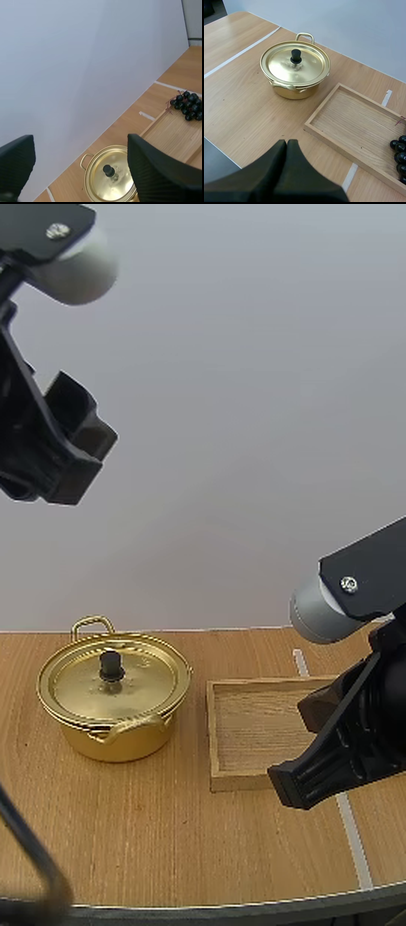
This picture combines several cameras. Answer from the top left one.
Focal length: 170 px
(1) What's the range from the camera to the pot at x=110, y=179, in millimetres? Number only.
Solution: 441
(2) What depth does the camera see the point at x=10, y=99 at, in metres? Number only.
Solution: 0.430
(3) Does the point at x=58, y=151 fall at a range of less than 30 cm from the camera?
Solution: No
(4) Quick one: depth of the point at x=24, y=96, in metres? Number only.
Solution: 0.449
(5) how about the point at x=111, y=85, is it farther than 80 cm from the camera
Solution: No
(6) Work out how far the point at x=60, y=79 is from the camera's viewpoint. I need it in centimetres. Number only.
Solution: 48.9
